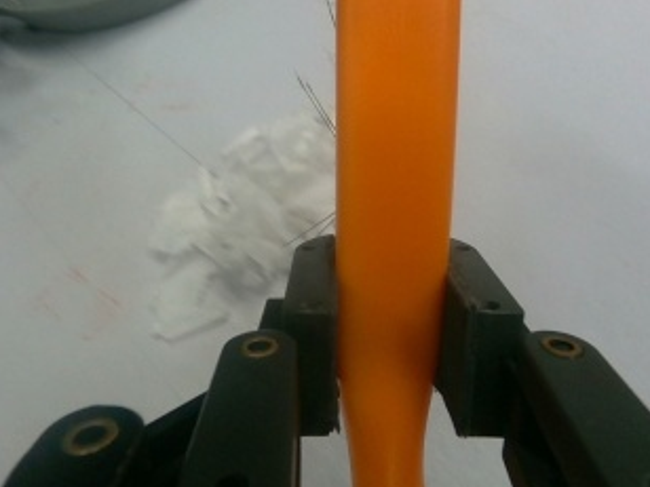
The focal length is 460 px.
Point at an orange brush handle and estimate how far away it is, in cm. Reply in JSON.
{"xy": [399, 30], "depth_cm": 7.7}
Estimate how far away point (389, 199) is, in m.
0.082
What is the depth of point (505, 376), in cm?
7.6
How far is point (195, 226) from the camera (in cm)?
24.6
